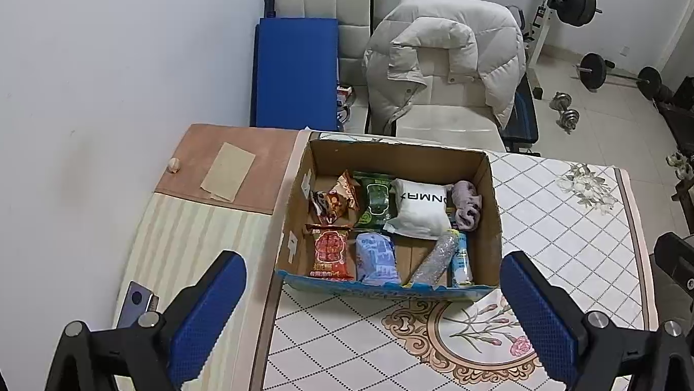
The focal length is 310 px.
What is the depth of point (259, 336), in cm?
44.5
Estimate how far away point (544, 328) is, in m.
0.075
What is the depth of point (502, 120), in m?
1.121
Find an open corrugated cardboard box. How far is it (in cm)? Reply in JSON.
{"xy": [490, 193], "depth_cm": 50.3}
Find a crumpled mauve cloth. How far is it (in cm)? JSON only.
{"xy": [465, 205], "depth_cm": 53.3}
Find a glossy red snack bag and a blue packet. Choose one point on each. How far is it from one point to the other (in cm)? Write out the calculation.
Glossy red snack bag: at (331, 253), depth ~ 49.8 cm
Blue packet: at (376, 259), depth ~ 48.8 cm
Difference across the image ~ 7.5 cm
Depth difference = 49.8 - 48.8 = 1.0 cm
Total distance = sqrt(difference across the image**2 + depth difference**2) = sqrt(7.5**2 + 1.0**2) = 7.6 cm
